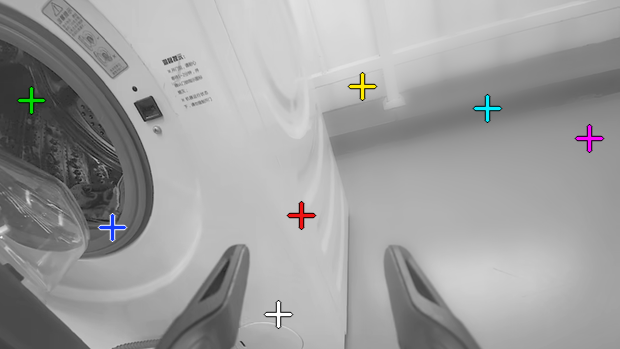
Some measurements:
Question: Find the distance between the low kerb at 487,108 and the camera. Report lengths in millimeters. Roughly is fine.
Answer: 1015

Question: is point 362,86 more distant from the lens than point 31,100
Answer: yes

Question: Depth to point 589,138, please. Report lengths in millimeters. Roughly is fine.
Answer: 807

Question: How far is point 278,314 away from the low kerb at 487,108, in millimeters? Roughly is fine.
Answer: 870

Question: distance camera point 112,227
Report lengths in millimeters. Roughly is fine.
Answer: 483

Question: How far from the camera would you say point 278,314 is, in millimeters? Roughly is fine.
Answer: 478

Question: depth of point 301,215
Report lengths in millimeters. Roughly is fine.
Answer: 443

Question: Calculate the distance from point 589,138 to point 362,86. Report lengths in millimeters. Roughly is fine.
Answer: 652

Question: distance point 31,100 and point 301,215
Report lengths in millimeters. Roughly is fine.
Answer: 564

